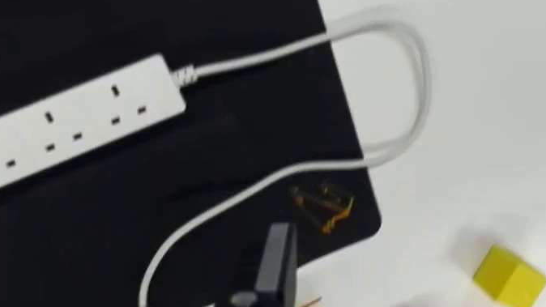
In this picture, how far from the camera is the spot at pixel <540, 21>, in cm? Its depth is about 54.0 cm.
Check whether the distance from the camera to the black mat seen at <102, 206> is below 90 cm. yes
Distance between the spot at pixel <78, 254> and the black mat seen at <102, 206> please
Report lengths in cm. It's about 4.9 cm.
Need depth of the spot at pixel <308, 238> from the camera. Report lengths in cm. It's roughly 54.8 cm from the lens.
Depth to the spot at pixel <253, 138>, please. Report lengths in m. The spot at pixel <253, 138> sits about 0.512 m away.
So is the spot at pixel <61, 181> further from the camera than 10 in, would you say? yes
